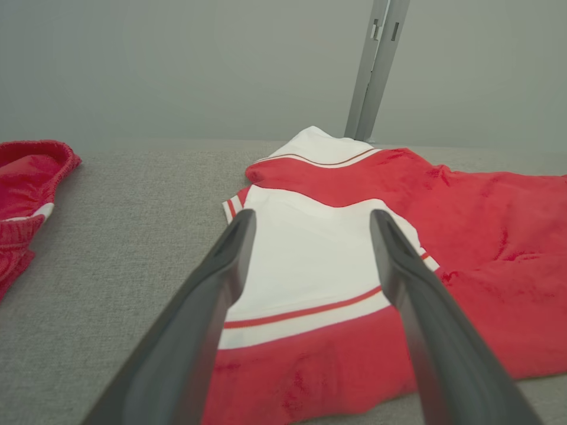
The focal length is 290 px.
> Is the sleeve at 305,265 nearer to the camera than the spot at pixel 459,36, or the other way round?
The sleeve at 305,265
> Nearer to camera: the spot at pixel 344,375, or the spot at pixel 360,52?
The spot at pixel 344,375
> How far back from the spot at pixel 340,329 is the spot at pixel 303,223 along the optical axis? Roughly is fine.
Approximately 70 millimeters
